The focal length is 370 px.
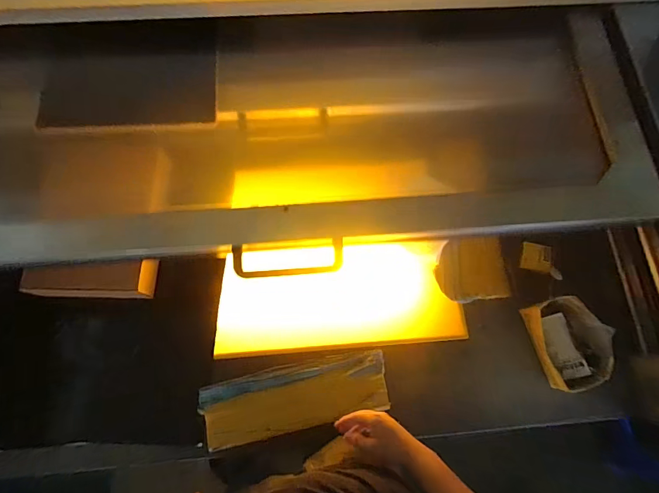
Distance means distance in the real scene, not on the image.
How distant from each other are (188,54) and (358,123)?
18.66 inches

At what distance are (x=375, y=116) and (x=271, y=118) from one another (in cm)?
29.0

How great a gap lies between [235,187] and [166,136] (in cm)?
22.0

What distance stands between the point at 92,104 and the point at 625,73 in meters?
1.19

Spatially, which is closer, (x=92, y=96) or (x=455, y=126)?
(x=92, y=96)

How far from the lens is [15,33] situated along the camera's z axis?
0.75 meters

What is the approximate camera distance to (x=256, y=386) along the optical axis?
85.9 cm

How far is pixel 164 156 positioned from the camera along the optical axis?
96.8 cm

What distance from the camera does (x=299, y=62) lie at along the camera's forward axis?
1.01 meters

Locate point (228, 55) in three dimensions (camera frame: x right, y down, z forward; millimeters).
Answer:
(-260, -490, 959)

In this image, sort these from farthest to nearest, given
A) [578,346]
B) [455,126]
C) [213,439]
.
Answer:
[455,126], [578,346], [213,439]

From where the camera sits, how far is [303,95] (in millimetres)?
1056

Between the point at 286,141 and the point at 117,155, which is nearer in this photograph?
the point at 117,155

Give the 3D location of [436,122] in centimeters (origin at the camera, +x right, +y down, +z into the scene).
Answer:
(29.1, -33.6, 102.5)

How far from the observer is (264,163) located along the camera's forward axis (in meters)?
1.08

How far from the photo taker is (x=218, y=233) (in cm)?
107.8

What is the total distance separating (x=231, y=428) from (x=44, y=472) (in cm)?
52.0

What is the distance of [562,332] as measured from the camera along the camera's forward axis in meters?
0.89

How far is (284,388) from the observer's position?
0.86m

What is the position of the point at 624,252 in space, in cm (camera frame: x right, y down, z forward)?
(67.8, 1.3, 86.8)

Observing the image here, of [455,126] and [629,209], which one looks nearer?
[629,209]

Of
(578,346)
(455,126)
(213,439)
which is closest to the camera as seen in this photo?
(213,439)

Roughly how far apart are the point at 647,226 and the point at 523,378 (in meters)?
0.47
